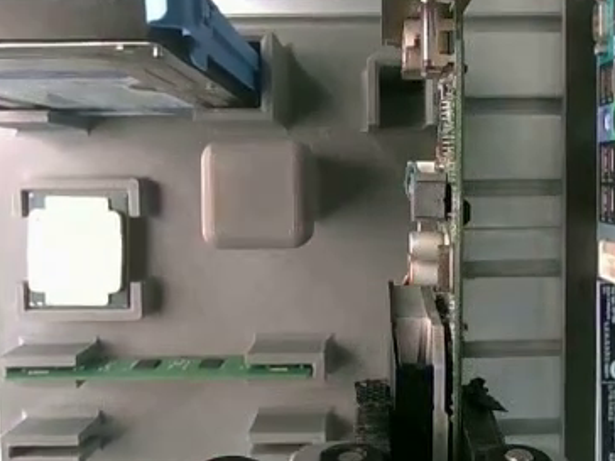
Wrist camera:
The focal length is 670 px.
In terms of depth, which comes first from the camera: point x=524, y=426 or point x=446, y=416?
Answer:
point x=446, y=416
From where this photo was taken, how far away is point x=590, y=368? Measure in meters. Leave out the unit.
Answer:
0.302
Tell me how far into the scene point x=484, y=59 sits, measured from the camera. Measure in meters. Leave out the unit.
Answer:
0.312
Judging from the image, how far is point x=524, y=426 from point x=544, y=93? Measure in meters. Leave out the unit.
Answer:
0.163
